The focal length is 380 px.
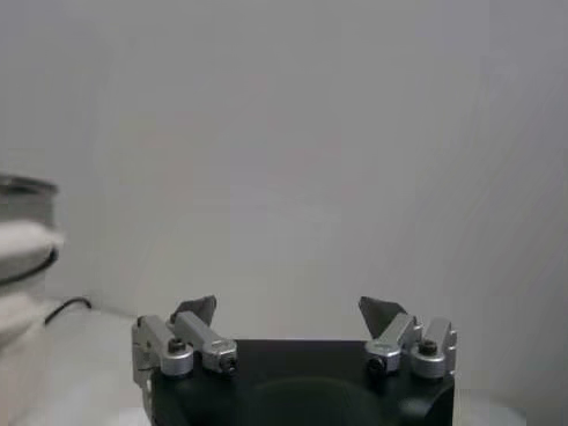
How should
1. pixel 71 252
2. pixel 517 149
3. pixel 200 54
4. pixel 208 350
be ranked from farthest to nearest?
pixel 71 252 → pixel 200 54 → pixel 517 149 → pixel 208 350

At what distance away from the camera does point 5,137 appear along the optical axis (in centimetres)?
63.8

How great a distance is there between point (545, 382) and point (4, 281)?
0.64 m

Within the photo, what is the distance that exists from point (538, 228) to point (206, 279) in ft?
1.53

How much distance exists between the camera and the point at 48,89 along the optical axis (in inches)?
24.09

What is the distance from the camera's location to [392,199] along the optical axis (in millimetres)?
525

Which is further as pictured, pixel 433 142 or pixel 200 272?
pixel 200 272

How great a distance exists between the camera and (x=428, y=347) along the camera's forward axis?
149 millimetres

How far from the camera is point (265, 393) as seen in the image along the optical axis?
0.420 ft

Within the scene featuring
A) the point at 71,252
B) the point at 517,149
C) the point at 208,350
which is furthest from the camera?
the point at 71,252

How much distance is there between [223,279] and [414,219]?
293 mm

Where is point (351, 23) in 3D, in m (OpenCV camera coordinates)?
(0.090, -0.254, 0.511)

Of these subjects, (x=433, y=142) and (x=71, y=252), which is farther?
(x=71, y=252)

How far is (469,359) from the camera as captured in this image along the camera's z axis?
528mm

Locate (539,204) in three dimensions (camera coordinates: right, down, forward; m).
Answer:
(0.329, -0.011, 0.496)

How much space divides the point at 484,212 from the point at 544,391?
25.5 centimetres

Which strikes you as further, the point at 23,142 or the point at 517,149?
the point at 23,142

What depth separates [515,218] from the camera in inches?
19.77

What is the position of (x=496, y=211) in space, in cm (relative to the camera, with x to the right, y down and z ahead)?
(27.9, -0.2, 50.5)

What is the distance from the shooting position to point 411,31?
19.65 inches

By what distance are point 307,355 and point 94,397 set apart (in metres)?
0.35

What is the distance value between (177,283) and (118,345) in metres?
0.12

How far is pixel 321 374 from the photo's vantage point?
0.14 meters
